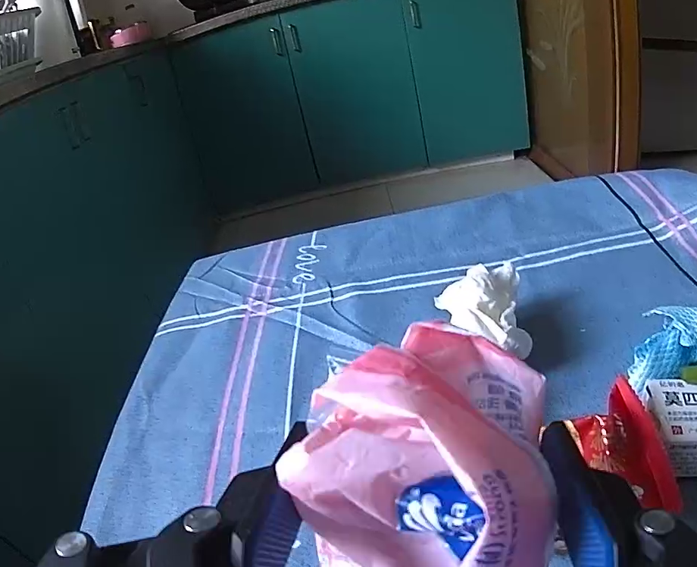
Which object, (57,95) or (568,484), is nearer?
(568,484)

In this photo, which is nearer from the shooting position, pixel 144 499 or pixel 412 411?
pixel 412 411

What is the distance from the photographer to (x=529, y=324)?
0.279m

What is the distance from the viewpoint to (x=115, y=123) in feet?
3.550

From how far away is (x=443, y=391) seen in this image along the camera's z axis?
9.1 cm

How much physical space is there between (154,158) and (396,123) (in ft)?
2.861

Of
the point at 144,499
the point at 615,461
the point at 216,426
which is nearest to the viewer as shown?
the point at 615,461

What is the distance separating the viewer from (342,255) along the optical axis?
405 mm

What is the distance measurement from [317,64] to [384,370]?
164.4 centimetres

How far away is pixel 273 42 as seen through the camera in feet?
4.859

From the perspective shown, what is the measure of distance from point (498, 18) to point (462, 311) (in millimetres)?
1628

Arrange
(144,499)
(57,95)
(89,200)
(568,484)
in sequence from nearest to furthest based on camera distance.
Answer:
(568,484) < (144,499) < (57,95) < (89,200)

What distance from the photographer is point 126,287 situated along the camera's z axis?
1047mm

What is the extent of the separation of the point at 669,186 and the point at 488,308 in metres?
0.268

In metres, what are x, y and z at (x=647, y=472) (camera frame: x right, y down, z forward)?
(0.115, 0.074, 0.144)

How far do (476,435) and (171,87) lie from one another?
1713 millimetres

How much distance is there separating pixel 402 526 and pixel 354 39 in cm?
167.4

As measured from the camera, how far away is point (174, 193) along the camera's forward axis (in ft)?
4.669

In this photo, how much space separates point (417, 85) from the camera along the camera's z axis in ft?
5.205

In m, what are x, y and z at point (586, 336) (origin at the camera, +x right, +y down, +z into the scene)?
(0.143, 0.031, 0.255)

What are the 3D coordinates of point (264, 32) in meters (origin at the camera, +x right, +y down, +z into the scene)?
(-0.327, -0.878, 1.457)

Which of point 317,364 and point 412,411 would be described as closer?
point 412,411

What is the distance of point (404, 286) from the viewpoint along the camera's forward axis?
34.5 centimetres
